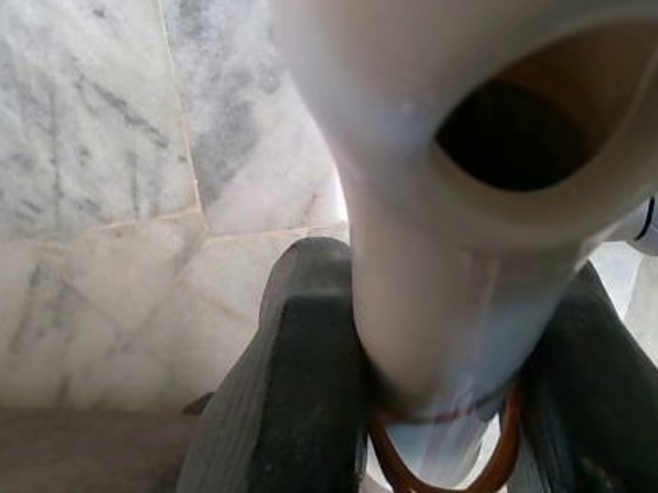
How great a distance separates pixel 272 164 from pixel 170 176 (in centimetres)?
12.2

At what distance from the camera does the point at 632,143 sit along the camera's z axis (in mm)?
72

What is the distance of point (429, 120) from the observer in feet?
0.218

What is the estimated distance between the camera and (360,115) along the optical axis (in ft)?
0.228

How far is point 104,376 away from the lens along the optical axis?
87.5 centimetres

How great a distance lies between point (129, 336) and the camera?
0.846m

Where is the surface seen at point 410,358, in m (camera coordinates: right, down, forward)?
(0.008, 0.011, 0.066)

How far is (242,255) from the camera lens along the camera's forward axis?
0.817 metres

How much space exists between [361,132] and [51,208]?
0.824 metres

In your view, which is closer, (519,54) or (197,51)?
(519,54)

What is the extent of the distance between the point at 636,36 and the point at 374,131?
0.096 ft

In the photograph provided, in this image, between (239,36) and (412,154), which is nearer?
(412,154)

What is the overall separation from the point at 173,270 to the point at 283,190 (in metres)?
0.166

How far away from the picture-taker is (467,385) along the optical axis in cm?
6.8

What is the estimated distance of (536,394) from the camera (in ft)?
0.221

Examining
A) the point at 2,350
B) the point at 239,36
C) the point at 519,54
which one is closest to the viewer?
the point at 519,54

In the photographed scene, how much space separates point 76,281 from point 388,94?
841 millimetres

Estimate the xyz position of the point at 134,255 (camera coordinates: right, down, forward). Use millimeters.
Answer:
(-236, 10, 805)

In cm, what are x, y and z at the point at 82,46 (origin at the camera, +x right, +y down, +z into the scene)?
(-28.3, -23.2, 75.9)

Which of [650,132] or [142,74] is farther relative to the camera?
[142,74]

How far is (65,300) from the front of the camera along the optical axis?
2.793ft

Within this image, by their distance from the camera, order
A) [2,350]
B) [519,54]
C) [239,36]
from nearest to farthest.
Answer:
1. [519,54]
2. [239,36]
3. [2,350]
